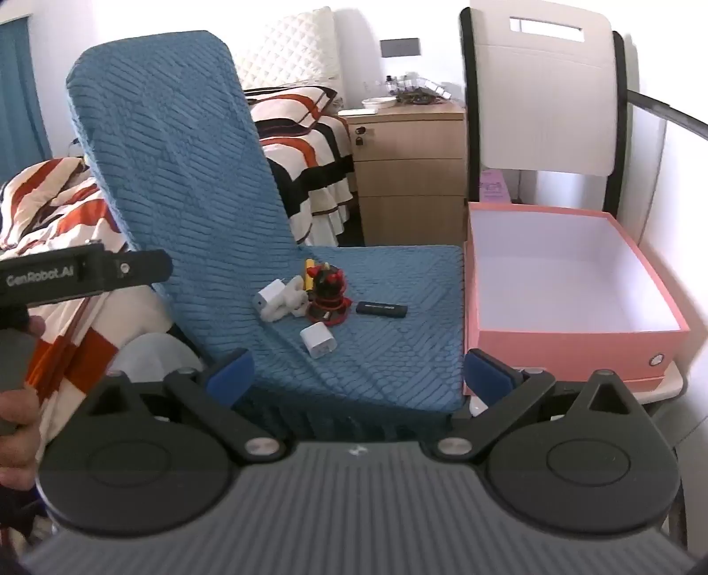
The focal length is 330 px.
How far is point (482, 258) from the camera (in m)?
0.632
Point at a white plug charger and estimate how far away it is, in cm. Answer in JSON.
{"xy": [317, 339], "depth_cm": 48.5}
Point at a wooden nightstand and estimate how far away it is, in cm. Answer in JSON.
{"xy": [407, 177], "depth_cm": 116.0}
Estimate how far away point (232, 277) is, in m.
0.528
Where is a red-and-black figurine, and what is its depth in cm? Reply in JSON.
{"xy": [328, 294], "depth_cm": 53.3}
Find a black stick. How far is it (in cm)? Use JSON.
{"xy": [382, 308], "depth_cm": 54.1}
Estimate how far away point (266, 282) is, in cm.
61.4
